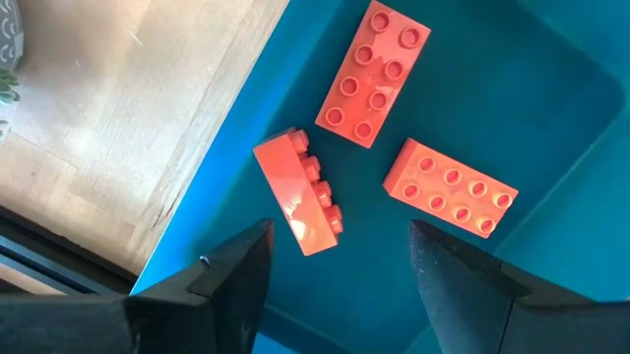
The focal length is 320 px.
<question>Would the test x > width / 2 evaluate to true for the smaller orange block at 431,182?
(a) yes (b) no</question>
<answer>a</answer>
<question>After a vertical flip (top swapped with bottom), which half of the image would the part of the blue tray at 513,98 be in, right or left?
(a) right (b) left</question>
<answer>a</answer>
